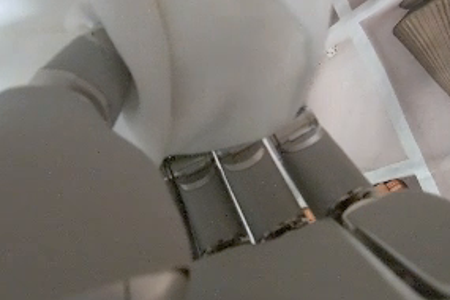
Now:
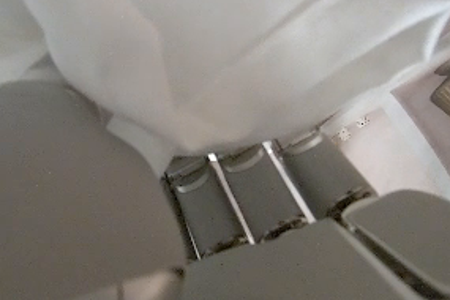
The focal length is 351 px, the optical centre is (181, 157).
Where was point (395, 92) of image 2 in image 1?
[363, 23]
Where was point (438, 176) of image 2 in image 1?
[390, 105]
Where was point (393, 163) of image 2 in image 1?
[355, 93]
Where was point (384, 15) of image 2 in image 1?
out of view
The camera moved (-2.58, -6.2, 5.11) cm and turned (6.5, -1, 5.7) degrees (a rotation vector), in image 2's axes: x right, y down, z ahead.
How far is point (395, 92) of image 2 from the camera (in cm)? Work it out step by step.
Match in image 1: (363, 23)
Lens distortion: small, but non-square pixels can throw off triangulation
Depth by eye ≈ 44.1 cm
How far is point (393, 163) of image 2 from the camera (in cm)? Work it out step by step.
Match in image 1: (355, 93)
Lens distortion: small, but non-square pixels can throw off triangulation
Depth by eye ≈ 46.9 cm
